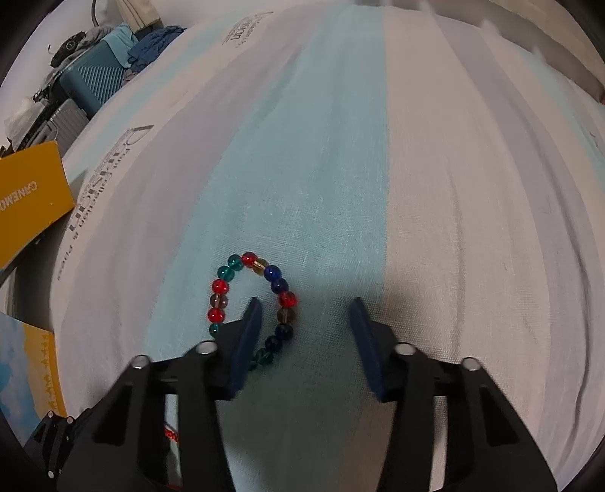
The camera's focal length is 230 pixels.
Does the surface at <221, 160> appear deeper in the image than the surface at <201, 225>? Write 1 for yes and 0 for no. -> 1
What's the distance to the surface at <509, 270> from the camera position in centimetres? Just the number. -> 11.8
What depth would a depth sensor at the camera report for the surface at <152, 225> in centimetres? Just the number. -> 16.6
Measure the surface at <152, 225> to the surface at <201, 225>, straight line. [centimetres] Just the number. -> 5.5
How far back from the lens is the surface at <136, 249> in centimetres? Just the number. -> 15.7
Distance of the surface at <136, 249> relative to the surface at <278, 440> in centimetres? Just the number. -> 17.7
Say the depth of the surface at <409, 307>. [centimetres] Just the number. -> 12.0
Compute the depth of the surface at <278, 440> in camera coordinates. [centimetres] Just the number. -> 9.3
